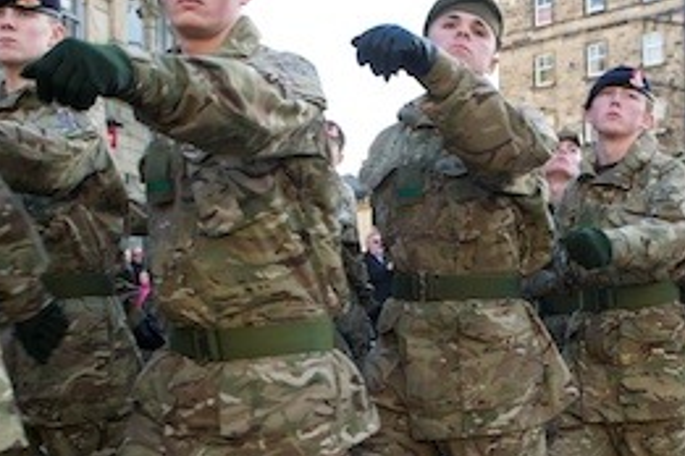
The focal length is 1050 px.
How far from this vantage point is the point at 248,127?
8.04 ft

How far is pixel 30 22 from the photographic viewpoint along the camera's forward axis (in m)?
4.52

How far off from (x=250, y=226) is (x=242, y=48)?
18.2 inches

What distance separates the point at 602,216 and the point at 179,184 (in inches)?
80.3

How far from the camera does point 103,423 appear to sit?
14.1ft

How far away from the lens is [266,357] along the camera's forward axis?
2697mm

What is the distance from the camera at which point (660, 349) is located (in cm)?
394

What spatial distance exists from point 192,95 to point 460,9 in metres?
1.50

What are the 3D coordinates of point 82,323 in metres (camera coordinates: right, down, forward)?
(-1.06, 0.40, 4.33)

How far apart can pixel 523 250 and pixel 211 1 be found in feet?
4.59

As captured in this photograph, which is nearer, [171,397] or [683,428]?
[171,397]

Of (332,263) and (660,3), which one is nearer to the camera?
(332,263)

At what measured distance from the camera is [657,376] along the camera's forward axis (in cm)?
389

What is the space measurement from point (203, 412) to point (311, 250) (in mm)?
514

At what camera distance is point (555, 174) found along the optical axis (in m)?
5.90

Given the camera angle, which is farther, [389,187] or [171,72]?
[389,187]

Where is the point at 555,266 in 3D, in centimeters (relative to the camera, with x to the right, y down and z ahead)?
(103, 19, 507)

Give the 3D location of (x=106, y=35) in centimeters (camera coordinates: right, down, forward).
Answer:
(-481, -390, 2218)

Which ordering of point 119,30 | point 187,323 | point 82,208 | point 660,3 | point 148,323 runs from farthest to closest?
point 660,3 → point 119,30 → point 148,323 → point 82,208 → point 187,323

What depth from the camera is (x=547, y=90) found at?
46.8 m

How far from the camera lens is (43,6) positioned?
178 inches

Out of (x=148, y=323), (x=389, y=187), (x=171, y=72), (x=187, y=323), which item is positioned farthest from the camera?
(x=148, y=323)

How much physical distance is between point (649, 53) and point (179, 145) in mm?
42597
